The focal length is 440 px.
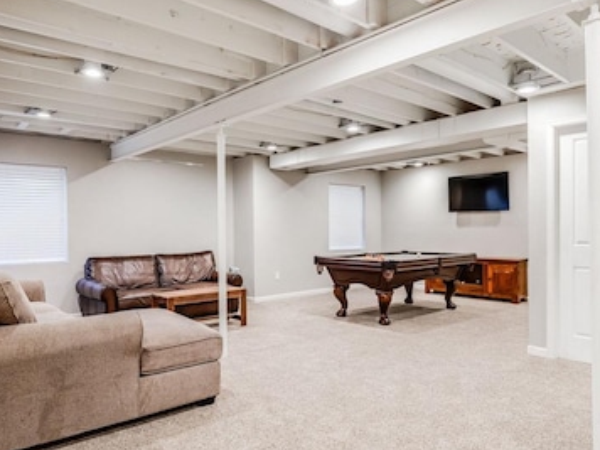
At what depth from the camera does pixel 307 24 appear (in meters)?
2.82

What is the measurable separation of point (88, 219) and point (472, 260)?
529 cm

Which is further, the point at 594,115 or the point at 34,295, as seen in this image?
the point at 34,295

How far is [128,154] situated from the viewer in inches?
214

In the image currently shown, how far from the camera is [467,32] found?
2368 mm

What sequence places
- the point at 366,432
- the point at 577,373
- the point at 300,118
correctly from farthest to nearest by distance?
the point at 300,118, the point at 577,373, the point at 366,432

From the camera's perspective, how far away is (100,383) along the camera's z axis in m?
2.29

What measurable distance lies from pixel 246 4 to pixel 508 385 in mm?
3202

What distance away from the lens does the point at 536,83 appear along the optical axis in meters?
3.97

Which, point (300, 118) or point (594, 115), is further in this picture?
point (300, 118)

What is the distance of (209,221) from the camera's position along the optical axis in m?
7.15

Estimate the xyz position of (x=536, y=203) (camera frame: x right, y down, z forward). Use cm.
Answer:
(205, -20, 435)

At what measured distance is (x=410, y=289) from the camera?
658 centimetres

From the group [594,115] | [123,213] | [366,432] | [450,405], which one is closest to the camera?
[594,115]

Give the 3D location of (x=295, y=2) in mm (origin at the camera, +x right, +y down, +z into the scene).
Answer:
(-43, -1146, 2302)

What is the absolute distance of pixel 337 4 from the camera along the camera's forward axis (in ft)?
7.58

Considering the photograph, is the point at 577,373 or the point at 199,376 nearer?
the point at 199,376

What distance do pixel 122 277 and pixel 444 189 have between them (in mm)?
5911

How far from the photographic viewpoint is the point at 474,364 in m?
4.02

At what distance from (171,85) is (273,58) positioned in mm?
1148

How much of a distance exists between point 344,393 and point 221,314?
1.41 metres

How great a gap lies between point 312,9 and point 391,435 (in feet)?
7.83

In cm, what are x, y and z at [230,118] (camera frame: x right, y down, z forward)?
(-64, -92, 379)
